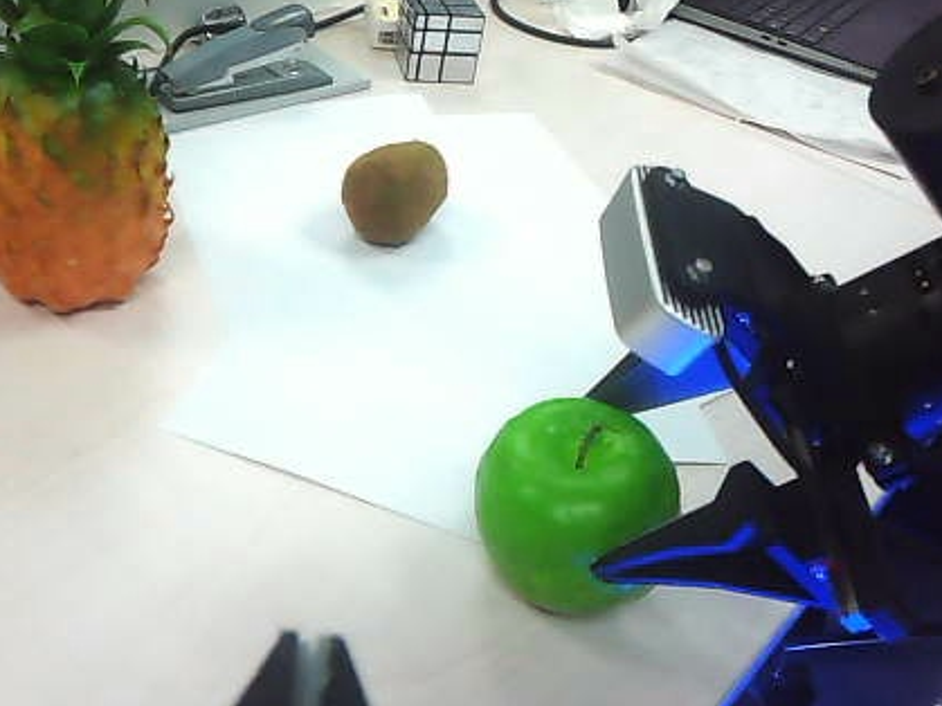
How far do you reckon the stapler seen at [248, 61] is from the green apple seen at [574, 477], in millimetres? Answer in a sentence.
The green apple seen at [574, 477] lies at a distance from the stapler seen at [248, 61] of about 456mm.

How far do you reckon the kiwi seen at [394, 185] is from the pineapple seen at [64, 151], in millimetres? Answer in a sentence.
The pineapple seen at [64, 151] lies at a distance from the kiwi seen at [394, 185] of about 190mm.

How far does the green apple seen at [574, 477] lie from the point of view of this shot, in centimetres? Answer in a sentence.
Seen from the camera, the green apple seen at [574, 477] lies at a depth of 37.9cm.

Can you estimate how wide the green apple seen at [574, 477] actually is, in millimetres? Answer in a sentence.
To fit around the green apple seen at [574, 477], the fingers should spread 76mm.

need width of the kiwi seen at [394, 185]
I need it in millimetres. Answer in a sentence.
The span of the kiwi seen at [394, 185] from edge to edge is 65mm.

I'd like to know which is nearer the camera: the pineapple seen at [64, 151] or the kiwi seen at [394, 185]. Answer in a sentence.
Of the pineapple seen at [64, 151] and the kiwi seen at [394, 185], the camera is closer to the pineapple.

